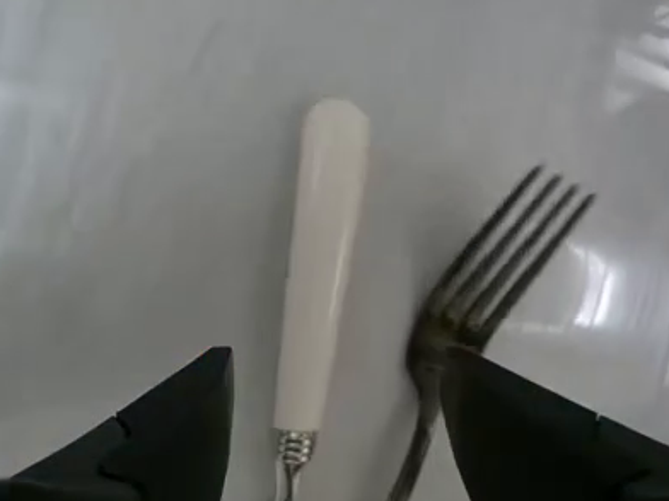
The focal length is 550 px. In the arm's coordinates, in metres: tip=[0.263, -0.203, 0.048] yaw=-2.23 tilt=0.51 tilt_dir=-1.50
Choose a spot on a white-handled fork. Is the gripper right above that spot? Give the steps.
White-handled fork: pixel (316, 271)
Spot straight below the gripper: (231, 333)
Gap right in the picture ≈ 0.021 m
Gap up in the picture ≈ 0.019 m
Picture right, in the arm's axes = (cos(yaw), sin(yaw)) = (cos(-2.23), sin(-2.23)) = (-0.612, -0.790)
Picture up, in the arm's axes = (-sin(yaw), cos(yaw)) = (0.790, -0.612)
Move = gap right × picture right + gap up × picture up = 0.021 × (-0.612, -0.790) + 0.019 × (0.790, -0.612) = (0.002, -0.028) m
New position = tip + move = (0.263, -0.203) + (0.002, -0.028) = (0.265, -0.231) m
Distance to move = √(0.002² + (-0.028)²) = 0.028 m
Lined up (within 0.02 m)? 0.028 ≥ 0.02, so no
